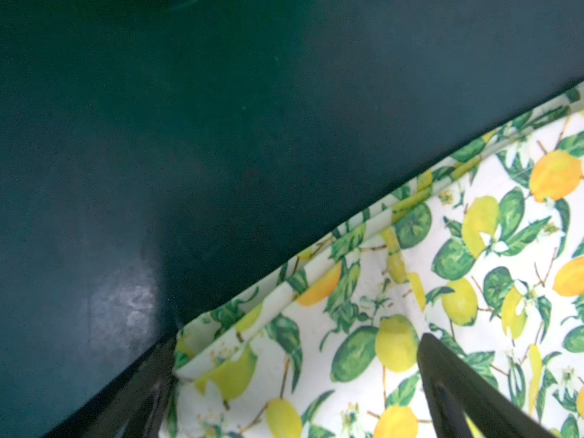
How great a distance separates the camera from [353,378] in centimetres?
9.6

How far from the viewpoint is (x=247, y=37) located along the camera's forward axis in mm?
86

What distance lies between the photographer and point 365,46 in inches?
3.70

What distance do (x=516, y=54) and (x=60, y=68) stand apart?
0.18 metres

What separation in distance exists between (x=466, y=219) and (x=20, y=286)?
17.3 centimetres

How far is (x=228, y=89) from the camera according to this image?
8.8 cm

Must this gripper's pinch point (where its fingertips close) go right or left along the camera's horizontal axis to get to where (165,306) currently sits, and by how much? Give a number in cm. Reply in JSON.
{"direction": "left", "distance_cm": 5.0}

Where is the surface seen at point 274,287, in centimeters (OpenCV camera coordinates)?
(-0.7, 2.5, 9.6)

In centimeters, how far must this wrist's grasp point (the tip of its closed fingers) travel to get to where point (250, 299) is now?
2.6

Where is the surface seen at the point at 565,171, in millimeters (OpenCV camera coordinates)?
(127, -20, 110)

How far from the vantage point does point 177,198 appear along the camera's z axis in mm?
91

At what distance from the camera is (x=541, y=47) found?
10.7 cm

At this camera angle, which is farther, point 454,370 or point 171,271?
point 171,271

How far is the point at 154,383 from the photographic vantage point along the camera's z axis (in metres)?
0.08

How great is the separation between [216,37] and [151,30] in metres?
0.02

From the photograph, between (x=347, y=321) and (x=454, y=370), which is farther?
(x=347, y=321)

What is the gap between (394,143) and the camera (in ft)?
0.34

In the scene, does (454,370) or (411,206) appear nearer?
(454,370)

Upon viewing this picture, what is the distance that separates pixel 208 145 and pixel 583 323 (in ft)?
0.67

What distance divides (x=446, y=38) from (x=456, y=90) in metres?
0.02

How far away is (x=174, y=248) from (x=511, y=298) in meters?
0.16

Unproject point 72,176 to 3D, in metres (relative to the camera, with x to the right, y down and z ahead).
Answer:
(-0.074, -0.014, 0.084)

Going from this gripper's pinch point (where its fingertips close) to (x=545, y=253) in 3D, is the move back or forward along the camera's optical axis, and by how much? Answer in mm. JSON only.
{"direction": "forward", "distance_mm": 24}

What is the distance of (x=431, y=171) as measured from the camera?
0.10 meters

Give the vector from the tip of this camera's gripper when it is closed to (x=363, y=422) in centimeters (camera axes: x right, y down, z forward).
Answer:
(2.7, 2.6, 0.3)
